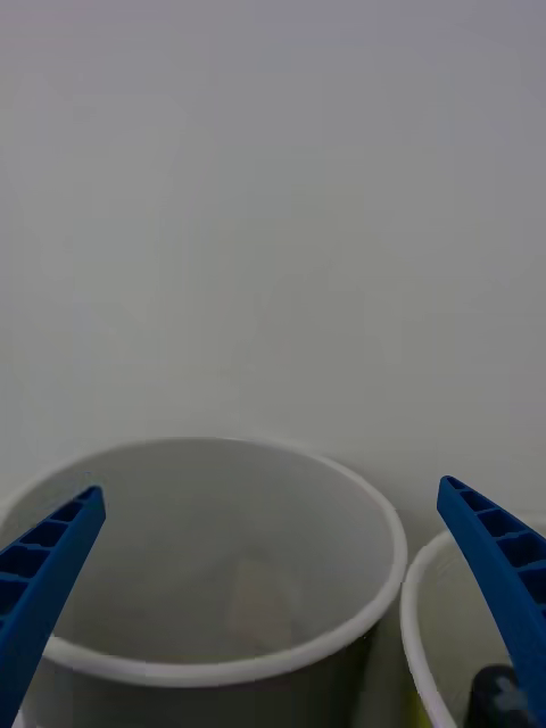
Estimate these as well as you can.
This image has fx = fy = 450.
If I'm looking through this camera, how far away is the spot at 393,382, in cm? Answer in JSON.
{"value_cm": 31.1}
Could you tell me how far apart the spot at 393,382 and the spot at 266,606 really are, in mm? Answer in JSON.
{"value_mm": 195}
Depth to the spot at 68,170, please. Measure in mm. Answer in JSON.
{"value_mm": 404}
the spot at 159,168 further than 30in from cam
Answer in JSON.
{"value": false}
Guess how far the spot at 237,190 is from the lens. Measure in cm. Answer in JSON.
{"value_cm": 34.1}
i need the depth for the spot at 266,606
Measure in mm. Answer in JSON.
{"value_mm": 337}
